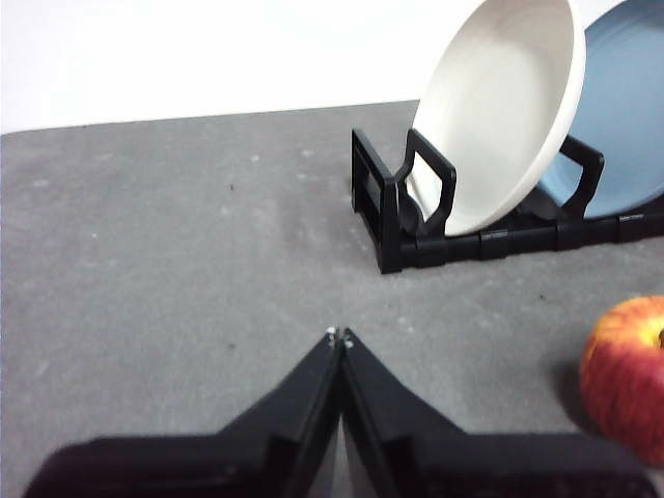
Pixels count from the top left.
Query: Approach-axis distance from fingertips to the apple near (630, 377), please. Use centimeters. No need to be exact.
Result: 6 centimeters in the pointing direction.
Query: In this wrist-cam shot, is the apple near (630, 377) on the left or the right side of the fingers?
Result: Hmm, right.
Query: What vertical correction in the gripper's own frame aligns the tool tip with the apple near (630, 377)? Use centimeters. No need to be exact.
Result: Move 6 centimeters down.
